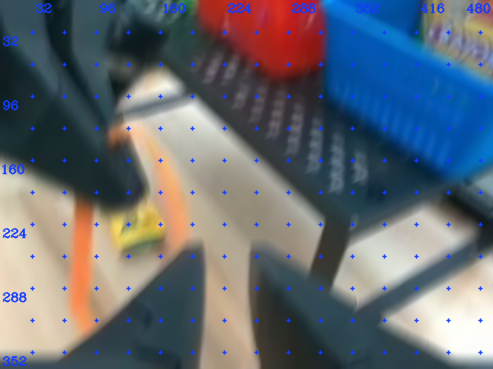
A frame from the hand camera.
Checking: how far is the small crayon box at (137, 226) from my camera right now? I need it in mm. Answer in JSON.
{"estimate_mm": 361}

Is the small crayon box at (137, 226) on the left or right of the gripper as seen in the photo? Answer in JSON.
{"estimate": "left"}

